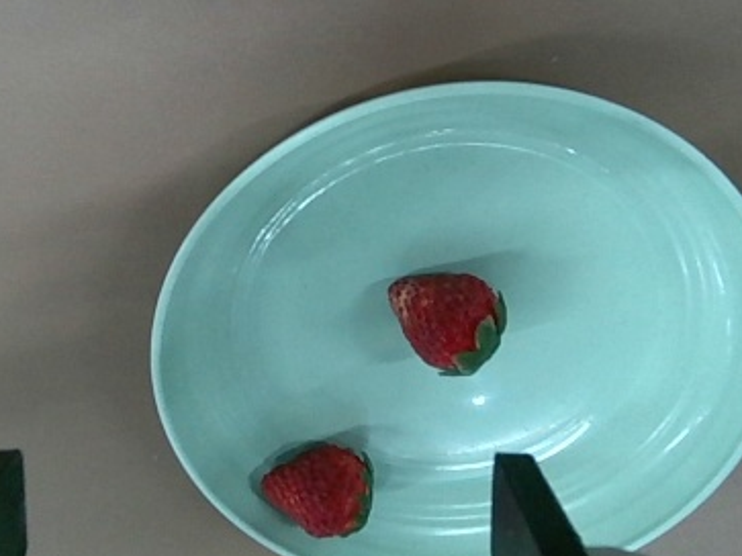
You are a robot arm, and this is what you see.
1. A stop to keep the strawberry @ (452, 313) from being dragged toward the gripper should go on which side of the strawberry @ (452, 313), left or right, in the camera's view?
Left.
2. After mirroring the image left-to-right, on which side of the gripper, right or left, would the strawberry @ (452, 313) sit?
Left.
3. Is it true that the part of the pale mint-green plate @ (634, 371) is anywhere but the left half of the image?
Yes.
